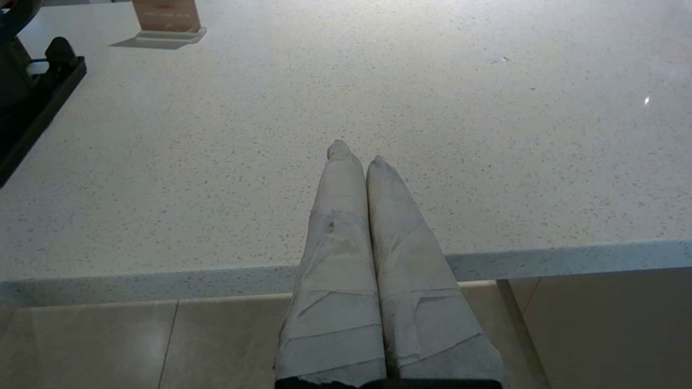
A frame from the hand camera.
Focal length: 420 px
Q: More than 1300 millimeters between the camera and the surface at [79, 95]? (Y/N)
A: N
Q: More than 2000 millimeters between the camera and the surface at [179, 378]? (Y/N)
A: N
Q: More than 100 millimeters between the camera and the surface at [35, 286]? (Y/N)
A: Y
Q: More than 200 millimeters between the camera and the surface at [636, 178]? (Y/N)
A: Y
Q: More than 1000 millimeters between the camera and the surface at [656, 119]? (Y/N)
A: N
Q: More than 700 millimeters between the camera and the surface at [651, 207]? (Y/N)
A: N
